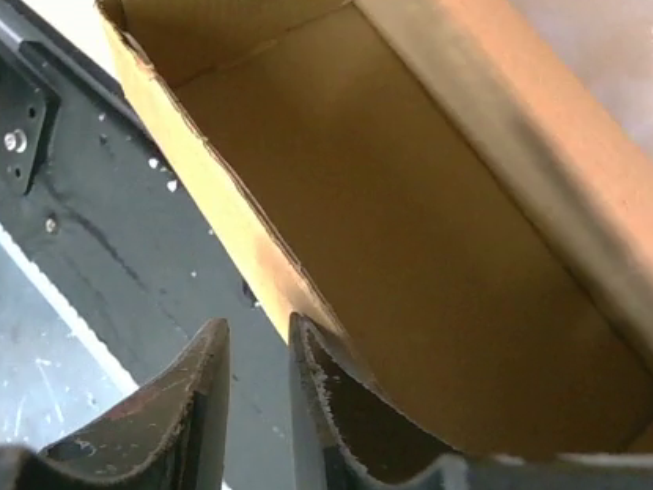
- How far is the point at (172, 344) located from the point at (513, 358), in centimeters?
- 18.2 cm
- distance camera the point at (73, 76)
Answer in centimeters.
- 32.5 cm
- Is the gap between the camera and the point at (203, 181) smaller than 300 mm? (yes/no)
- yes
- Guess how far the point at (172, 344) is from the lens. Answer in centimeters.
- 31.0 cm
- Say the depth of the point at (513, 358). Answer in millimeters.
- 188 mm
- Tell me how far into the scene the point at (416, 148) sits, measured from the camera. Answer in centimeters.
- 20.4 cm
